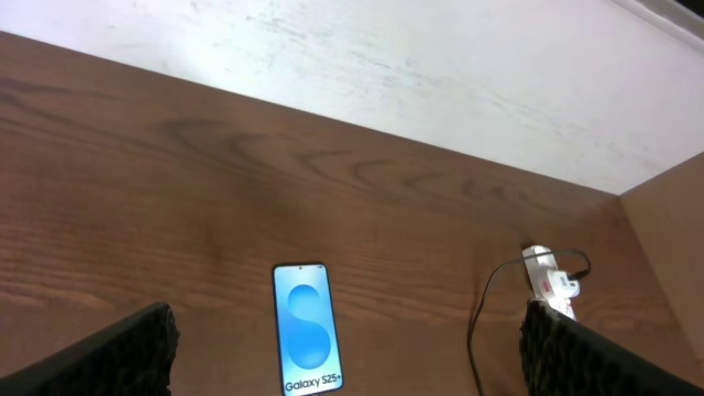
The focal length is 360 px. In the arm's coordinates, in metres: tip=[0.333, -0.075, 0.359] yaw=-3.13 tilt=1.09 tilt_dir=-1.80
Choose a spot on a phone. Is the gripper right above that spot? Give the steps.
Phone: pixel (309, 350)
Spot straight below the gripper: below the picture
Offset right in the picture ≈ 0.107 m
Offset up in the picture ≈ 0.060 m
Picture right, in the arm's axes = (cos(yaw), sin(yaw)) = (cos(-3.13), sin(-3.13)) = (-1.000, -0.012)
Picture up, in the arm's axes = (-sin(yaw), cos(yaw)) = (0.012, -1.000)
Move = offset right * picture right + offset up * picture up = 0.107 * (-1.000, -0.012) + 0.060 * (0.012, -1.000) = (-0.106, -0.061) m
Target = tip + move = (0.333, -0.075) + (-0.106, -0.061) = (0.227, -0.136) m
Length of the move = sqrt((-0.106)^2 + (-0.061)^2) = 0.122 m
Lined up (within 0.02 m)? 0.122 >= 0.02, so no
